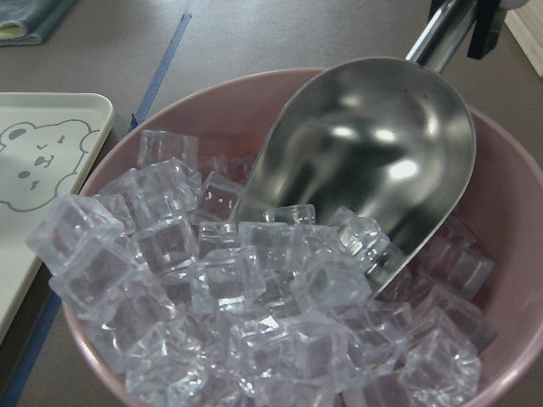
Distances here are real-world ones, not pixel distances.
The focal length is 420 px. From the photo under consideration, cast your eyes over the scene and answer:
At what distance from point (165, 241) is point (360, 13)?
0.394m

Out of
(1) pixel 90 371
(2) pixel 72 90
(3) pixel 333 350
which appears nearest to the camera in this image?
(3) pixel 333 350

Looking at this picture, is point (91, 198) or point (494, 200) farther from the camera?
point (494, 200)

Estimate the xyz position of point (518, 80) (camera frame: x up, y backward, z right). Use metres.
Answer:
(0.112, -0.379, 0.224)

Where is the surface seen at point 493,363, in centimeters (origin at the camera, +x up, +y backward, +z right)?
(-6.1, -15.7, 8.4)

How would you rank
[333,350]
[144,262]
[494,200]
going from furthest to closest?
[494,200], [144,262], [333,350]

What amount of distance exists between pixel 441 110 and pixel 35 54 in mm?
442

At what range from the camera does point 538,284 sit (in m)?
0.173

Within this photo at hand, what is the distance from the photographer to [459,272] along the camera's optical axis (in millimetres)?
201

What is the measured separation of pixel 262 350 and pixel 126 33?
1.429ft

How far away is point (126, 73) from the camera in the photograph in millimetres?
422

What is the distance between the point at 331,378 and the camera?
14.7cm

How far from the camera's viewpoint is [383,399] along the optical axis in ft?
0.492

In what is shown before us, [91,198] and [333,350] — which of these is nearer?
[333,350]

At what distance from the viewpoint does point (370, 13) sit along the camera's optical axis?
1.531 ft

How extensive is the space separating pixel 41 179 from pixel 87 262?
0.698ft

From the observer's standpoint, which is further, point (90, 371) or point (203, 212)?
point (90, 371)

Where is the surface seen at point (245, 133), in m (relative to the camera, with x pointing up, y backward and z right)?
(0.044, -0.262, -0.016)

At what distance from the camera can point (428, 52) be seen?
7.85 inches

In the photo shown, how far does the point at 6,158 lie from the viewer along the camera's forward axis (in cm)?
35.1

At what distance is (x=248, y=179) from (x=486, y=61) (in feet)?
1.013

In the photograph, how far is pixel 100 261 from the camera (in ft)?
0.526

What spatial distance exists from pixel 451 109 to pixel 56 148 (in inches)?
12.27
